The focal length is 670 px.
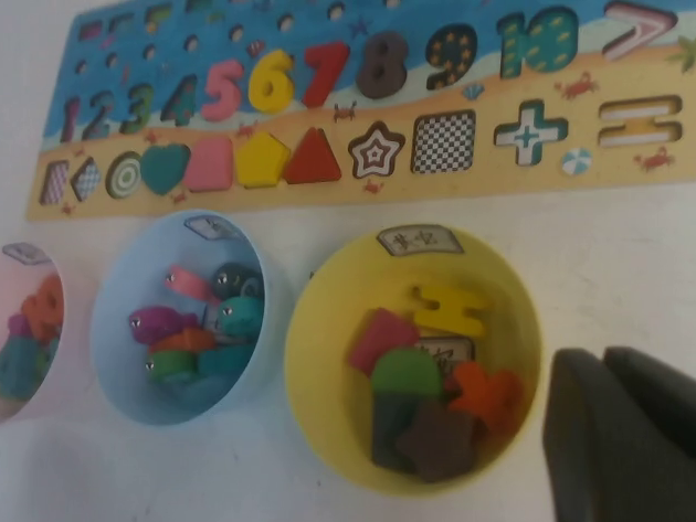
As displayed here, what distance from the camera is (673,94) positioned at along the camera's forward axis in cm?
31.0

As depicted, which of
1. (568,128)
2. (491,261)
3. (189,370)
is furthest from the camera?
(189,370)

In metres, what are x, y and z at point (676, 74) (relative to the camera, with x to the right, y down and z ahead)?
(0.150, -0.086, 0.311)

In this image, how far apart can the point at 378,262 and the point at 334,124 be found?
0.354ft

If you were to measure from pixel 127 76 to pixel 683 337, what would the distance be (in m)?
0.41

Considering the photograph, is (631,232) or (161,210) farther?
(161,210)

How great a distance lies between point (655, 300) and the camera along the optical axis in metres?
0.29

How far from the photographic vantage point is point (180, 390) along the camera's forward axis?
0.38 m

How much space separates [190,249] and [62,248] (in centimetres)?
14.4

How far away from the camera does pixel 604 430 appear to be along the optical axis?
0.09 meters

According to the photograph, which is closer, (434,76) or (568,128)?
(568,128)

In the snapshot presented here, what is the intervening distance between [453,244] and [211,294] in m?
0.15

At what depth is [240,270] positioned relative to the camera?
37.0 centimetres

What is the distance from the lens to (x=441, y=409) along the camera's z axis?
0.950 ft

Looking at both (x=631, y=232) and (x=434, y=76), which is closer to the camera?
(x=631, y=232)

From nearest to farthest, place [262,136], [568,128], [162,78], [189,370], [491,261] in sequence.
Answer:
1. [491,261]
2. [568,128]
3. [189,370]
4. [262,136]
5. [162,78]

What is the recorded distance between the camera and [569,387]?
0.10 meters

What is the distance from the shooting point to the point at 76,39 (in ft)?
1.79

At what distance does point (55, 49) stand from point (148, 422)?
1.190 feet

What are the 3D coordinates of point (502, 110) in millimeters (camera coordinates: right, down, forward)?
(79, -78, 348)

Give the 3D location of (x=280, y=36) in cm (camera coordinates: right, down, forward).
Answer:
(-4.4, -14.6, 43.6)

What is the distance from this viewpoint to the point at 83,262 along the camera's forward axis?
0.47 m

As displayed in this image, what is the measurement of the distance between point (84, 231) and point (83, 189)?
0.03 metres
